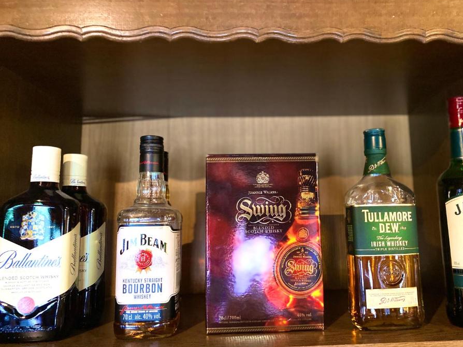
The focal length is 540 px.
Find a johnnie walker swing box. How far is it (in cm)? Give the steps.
Pixel: (262, 244)
Edges: (260, 155), (265, 330)
Apparent span = √((265 − 260)² + (330 − 155)²) = 175 px
Physical span ≈ 22.4 cm
Distance from the camera = focal length × physical span ÷ apparent span = 540 × 22.4 ÷ 175 = 69.1 cm
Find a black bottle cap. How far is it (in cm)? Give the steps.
Pixel: (152, 153)
Edges: (151, 135), (152, 171)
Apparent span = √((152 − 151)² + (171 − 135)²) = 36 px
Physical span ≈ 4.6 cm
Distance from the camera = focal length × physical span ÷ apparent span = 540 × 4.6 ÷ 36 = 69.0 cm
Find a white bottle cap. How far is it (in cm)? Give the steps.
Pixel: (45, 164)
Edges: (43, 182), (47, 146)
Apparent span = √((47 − 43)² + (182 − 146)²) = 36 px
Physical span ≈ 4.5 cm
Distance from the camera = focal length × physical span ÷ apparent span = 540 × 4.5 ÷ 36 = 67.5 cm
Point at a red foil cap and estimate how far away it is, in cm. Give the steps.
Pixel: (459, 112)
Edges: (457, 97), (461, 126)
Apparent span = √((461 − 457)² + (126 − 97)²) = 29 px
Physical span ≈ 4.0 cm
Distance from the camera = focal length × physical span ÷ apparent span = 540 × 4.0 ÷ 29 = 74.5 cm
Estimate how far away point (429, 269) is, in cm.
92.6
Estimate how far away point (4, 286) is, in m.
0.64
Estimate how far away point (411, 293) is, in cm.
68.6
